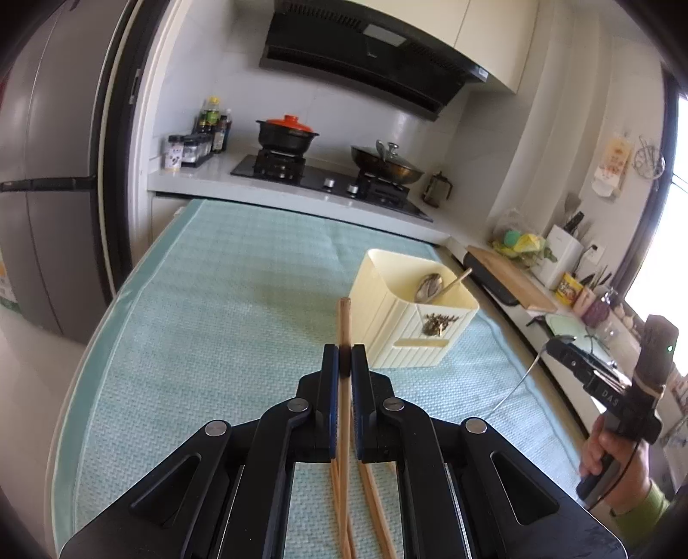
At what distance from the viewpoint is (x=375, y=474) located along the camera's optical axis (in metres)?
0.23

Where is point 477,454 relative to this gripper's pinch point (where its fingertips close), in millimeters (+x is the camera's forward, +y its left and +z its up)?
(-82, -33, -6)

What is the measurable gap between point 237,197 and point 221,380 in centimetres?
56.2

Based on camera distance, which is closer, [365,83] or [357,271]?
[357,271]

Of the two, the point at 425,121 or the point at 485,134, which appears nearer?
the point at 485,134

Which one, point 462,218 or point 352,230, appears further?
point 462,218

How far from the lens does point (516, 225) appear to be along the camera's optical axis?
92.0 cm

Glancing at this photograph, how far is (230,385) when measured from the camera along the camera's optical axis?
27.2 centimetres

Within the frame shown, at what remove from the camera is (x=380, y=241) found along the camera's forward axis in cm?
76.0

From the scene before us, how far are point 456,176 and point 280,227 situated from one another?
100.4 cm

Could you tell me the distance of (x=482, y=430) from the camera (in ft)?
0.18

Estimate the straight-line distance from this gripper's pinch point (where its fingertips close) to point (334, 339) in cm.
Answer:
26.6

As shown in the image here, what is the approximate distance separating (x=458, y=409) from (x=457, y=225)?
3.068 feet

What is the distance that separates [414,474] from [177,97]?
0.98 m

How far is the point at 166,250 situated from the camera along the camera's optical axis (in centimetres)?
42.9

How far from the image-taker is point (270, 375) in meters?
0.30

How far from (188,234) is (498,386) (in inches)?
27.20

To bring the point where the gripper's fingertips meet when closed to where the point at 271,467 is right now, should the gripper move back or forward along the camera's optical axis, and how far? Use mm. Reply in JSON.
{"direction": "back", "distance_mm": 83}

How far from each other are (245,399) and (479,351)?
0.44m

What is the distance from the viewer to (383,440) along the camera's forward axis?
0.06 m

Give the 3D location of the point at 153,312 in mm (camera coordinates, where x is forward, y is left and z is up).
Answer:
(307, 267, -39)

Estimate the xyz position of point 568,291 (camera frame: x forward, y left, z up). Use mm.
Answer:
(777, -909, -26)

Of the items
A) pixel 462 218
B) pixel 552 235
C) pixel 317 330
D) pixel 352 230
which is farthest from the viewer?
pixel 462 218

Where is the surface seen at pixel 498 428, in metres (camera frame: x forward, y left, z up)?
(0.321, -0.247, -0.226)

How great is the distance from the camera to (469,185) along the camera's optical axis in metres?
1.10

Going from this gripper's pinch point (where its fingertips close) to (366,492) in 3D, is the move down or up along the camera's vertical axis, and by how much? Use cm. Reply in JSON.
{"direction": "down", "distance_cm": 17.6}

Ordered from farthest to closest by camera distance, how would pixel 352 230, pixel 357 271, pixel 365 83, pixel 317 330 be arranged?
1. pixel 365 83
2. pixel 352 230
3. pixel 357 271
4. pixel 317 330
